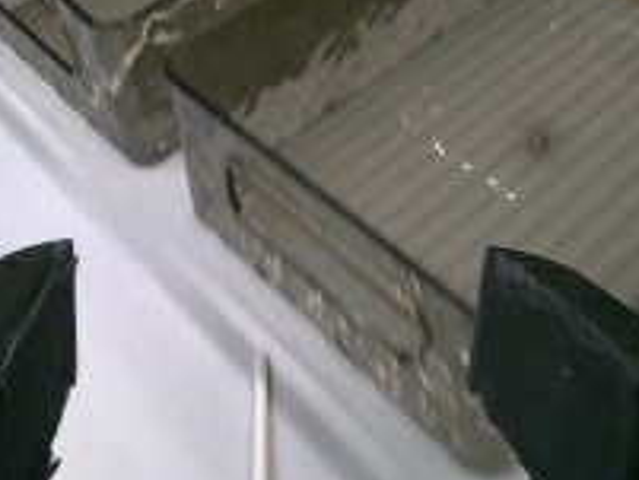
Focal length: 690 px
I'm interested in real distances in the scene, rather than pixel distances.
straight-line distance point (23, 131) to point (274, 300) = 15 centimetres
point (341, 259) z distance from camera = 20 centimetres
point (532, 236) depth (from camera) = 28 centimetres
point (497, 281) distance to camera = 10 centimetres
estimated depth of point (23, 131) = 31 centimetres
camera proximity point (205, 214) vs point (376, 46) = point (205, 214)
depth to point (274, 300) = 26 centimetres
